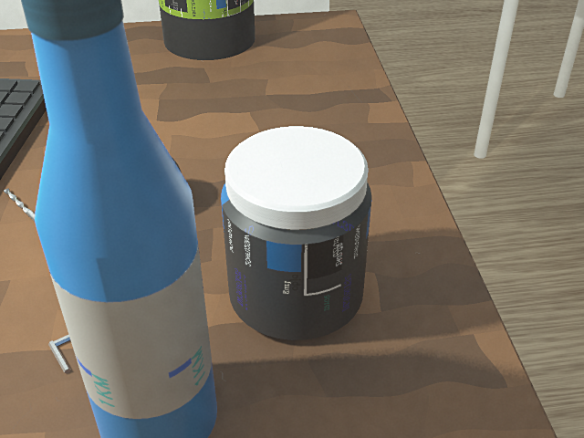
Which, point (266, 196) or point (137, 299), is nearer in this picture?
point (137, 299)

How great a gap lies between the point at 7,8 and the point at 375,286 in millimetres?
700

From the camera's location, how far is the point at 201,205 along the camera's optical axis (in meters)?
0.495

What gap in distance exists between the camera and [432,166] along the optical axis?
1641 mm

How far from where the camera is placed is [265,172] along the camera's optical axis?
1.184 ft

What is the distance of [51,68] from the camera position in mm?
225

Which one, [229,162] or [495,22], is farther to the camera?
[495,22]

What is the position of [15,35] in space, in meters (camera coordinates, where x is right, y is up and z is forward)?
(-0.271, 0.180, 0.698)

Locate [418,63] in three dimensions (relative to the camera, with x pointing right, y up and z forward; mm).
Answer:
(358, 440, 2019)

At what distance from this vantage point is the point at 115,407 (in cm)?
31.4

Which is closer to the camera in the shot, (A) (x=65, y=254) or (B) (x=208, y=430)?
(A) (x=65, y=254)

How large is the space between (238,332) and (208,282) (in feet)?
0.148

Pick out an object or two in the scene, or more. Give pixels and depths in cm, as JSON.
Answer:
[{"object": "bottle", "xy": [119, 232], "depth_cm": 25.2}]

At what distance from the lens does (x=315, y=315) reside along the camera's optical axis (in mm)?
384

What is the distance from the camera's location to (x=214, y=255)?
0.456 meters

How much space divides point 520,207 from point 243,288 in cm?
125.2

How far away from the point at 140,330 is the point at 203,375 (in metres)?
0.058

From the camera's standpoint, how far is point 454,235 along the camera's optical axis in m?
0.470
